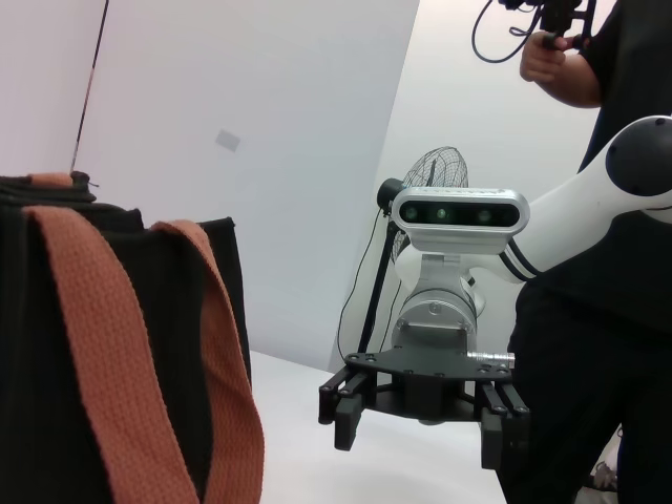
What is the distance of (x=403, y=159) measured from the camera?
250.5cm

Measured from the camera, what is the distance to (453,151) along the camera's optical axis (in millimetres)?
2470

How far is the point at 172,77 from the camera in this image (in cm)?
83.9

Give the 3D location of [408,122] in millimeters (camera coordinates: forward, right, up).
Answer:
(2481, 310, 514)

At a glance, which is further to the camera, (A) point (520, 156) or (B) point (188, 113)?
(A) point (520, 156)

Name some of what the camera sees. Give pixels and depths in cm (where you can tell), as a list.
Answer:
- person (589, 315)
- fan (437, 172): 248.5 cm
- bag (42, 347)

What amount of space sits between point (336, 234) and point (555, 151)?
1855mm

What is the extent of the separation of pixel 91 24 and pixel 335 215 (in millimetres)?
396

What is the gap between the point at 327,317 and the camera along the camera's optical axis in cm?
85.9

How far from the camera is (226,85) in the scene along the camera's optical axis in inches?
32.84

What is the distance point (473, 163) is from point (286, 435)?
207.5cm

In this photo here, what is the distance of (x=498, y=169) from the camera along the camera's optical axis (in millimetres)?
2475

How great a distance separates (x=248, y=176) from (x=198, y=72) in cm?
14.7

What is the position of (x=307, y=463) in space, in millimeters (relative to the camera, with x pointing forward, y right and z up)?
(509, -17, -166)

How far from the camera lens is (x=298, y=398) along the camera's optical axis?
26.33 inches

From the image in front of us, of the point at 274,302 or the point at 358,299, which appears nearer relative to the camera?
the point at 274,302

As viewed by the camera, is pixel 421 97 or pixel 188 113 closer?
pixel 188 113

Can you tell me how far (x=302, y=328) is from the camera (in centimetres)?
86.0
